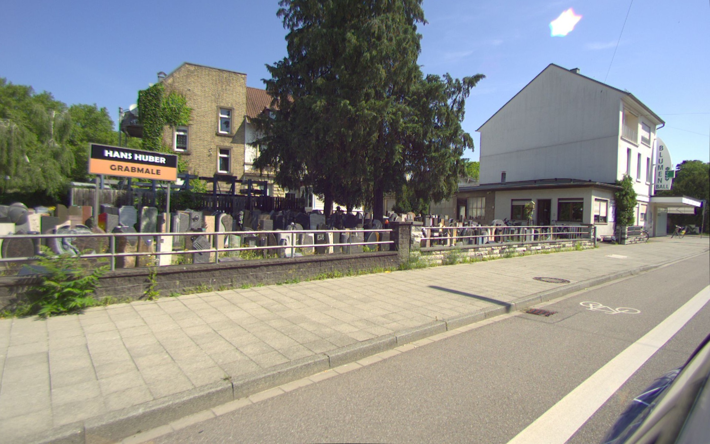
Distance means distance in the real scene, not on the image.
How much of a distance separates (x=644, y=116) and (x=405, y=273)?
106 ft

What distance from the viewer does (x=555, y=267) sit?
1039 cm

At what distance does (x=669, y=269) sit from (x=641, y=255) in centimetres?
467

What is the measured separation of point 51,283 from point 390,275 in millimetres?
5758

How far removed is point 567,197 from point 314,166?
1848 centimetres

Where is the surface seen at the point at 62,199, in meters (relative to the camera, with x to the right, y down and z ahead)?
(-11.82, -0.73, 15.09)

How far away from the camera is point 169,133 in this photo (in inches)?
1104

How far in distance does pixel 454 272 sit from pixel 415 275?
1.18 metres

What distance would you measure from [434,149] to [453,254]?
14.1 feet

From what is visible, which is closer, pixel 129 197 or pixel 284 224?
pixel 284 224

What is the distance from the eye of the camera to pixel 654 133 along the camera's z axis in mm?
31695

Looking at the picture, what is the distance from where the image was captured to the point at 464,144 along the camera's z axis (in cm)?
1406

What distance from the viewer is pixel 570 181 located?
25101 millimetres

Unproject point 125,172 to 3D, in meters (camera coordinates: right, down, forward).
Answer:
(-7.17, -1.39, 11.72)

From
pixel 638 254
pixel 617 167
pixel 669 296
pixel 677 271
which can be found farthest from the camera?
pixel 617 167

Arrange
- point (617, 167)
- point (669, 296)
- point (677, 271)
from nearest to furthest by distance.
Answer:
point (669, 296)
point (677, 271)
point (617, 167)

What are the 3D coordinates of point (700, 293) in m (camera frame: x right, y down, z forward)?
(7.31, 1.52, 7.66)

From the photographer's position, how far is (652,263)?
12.5 meters

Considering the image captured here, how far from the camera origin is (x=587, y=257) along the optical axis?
13.1m

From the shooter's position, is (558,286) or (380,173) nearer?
(558,286)

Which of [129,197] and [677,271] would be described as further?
[129,197]

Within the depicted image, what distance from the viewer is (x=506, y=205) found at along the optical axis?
2819 cm

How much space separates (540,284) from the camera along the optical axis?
25.4 ft
